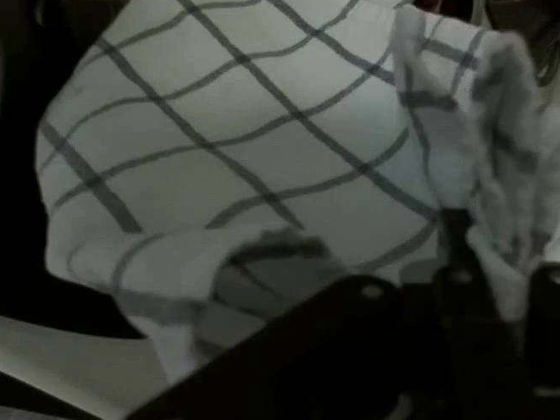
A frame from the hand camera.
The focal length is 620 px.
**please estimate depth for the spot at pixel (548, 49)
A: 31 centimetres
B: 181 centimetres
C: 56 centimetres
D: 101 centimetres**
C

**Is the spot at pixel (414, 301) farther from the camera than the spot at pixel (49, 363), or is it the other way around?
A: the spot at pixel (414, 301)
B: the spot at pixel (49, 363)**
B

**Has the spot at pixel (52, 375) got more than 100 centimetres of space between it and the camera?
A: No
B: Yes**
A

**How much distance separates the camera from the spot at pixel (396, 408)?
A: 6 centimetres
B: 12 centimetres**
B

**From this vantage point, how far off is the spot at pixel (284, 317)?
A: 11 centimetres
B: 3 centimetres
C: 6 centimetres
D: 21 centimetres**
A

